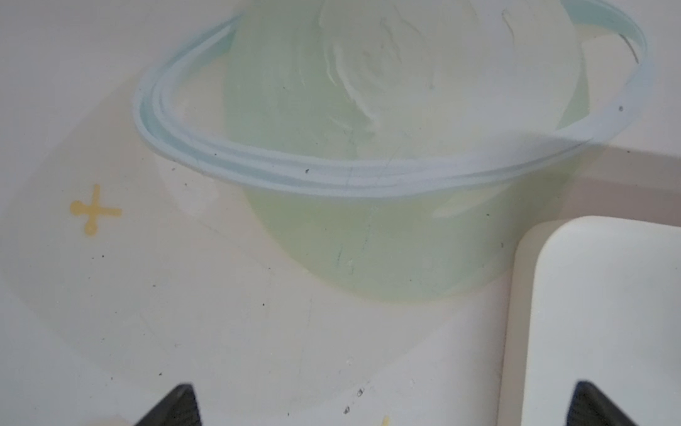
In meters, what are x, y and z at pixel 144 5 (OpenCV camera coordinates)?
(-0.098, -0.099, 0.219)

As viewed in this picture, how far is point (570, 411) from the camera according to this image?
97 millimetres

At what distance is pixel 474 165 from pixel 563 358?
110 millimetres

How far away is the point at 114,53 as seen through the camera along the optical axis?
222 mm

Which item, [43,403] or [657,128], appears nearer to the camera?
[657,128]

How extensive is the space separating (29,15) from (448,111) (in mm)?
215

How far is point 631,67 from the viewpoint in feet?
0.70

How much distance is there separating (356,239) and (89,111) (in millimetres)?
146

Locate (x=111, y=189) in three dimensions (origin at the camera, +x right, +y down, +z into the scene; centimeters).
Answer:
(-11.3, -1.3, 22.7)

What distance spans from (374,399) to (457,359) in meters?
0.05

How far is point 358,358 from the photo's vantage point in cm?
23.0

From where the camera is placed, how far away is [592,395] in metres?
0.09

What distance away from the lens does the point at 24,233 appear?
23.1 cm

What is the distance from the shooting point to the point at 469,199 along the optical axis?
221mm

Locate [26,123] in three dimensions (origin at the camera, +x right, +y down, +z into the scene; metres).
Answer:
(-0.153, -0.043, 0.226)

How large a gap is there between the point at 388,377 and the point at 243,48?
177 millimetres

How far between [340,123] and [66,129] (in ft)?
0.44

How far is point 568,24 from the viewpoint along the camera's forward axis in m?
0.21

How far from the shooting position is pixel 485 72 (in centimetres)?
21.5
